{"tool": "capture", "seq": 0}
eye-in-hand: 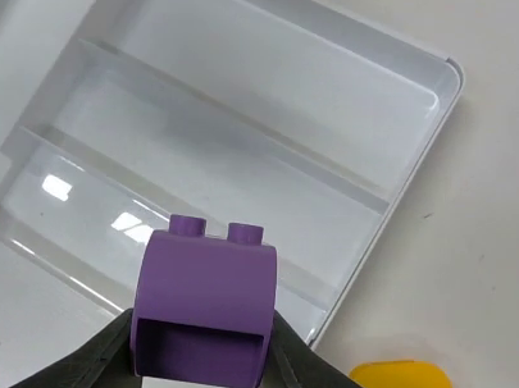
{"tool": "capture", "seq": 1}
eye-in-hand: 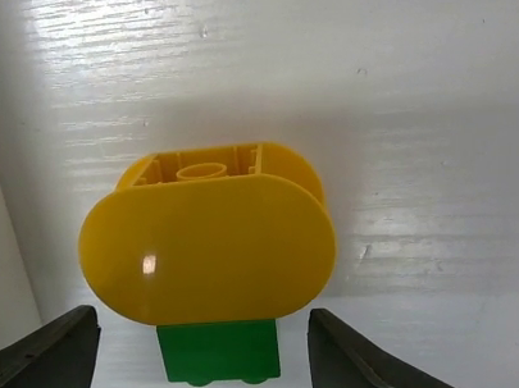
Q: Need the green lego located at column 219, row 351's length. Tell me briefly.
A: 3.1 centimeters end to end.
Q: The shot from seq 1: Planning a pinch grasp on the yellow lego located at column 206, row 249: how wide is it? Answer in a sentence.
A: That'd be about 6.0 centimeters.
